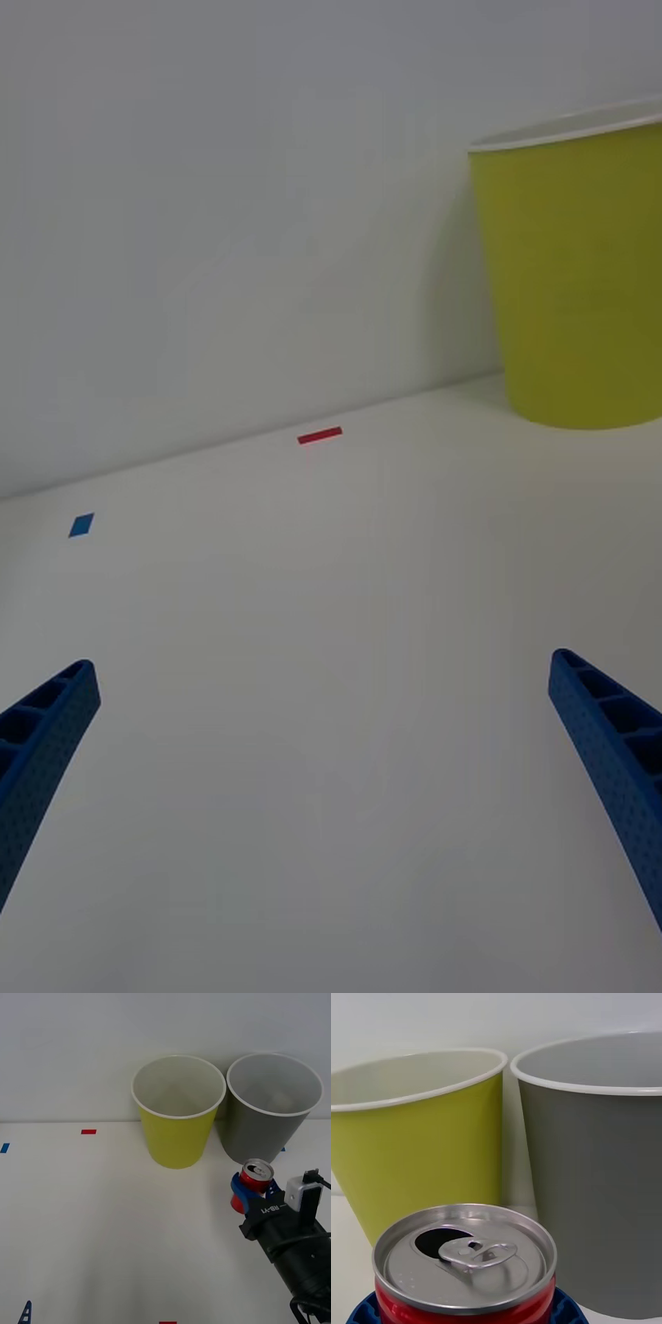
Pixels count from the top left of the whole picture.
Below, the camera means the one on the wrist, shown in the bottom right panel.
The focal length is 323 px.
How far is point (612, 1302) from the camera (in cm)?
30.0
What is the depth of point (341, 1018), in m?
0.409
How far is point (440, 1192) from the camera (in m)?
0.290
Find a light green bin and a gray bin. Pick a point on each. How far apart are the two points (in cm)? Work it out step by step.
Light green bin: pixel (409, 1144), depth ≈ 25.3 cm
Gray bin: pixel (598, 1186), depth ≈ 23.0 cm
Offset in the image plane ≈ 14.3 cm
Depth offset = 25.3 - 23.0 = 2.3 cm
Distance = sqrt(offset in the image plane^2 + depth offset^2) = sqrt(14.3^2 + 2.3^2) = 14.5 cm
